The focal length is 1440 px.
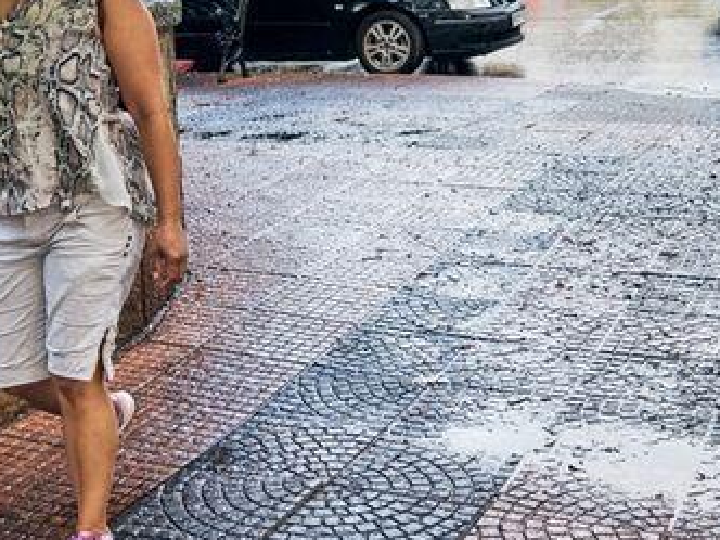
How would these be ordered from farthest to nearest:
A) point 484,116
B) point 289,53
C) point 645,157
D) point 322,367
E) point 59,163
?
point 289,53, point 484,116, point 645,157, point 322,367, point 59,163

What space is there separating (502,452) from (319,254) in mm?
2314

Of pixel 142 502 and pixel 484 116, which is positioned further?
pixel 484 116

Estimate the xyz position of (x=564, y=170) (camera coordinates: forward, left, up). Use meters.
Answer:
(8.12, -1.14, 0.56)

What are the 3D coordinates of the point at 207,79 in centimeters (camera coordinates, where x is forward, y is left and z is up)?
(1335, 143, 178)

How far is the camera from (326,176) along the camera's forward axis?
8.05m

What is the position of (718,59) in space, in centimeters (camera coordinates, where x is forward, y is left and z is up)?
(1368, -335, 198)

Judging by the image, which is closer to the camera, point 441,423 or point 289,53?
point 441,423

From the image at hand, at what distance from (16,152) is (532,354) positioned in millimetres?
2377

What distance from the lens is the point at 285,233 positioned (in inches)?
267

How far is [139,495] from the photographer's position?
3.98 metres

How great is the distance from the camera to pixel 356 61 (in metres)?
13.9

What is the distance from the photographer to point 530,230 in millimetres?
6755

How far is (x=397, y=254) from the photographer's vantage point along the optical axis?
6393 mm

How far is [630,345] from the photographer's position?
5.17 meters

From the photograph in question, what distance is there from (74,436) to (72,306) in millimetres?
369

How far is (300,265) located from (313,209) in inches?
42.8

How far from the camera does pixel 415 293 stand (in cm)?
581

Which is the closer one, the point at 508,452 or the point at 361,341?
the point at 508,452

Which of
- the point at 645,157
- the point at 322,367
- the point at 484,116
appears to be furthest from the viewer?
the point at 484,116

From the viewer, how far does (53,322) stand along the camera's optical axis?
129 inches

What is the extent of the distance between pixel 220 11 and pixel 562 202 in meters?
6.75

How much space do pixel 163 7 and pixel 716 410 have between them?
2.66 metres
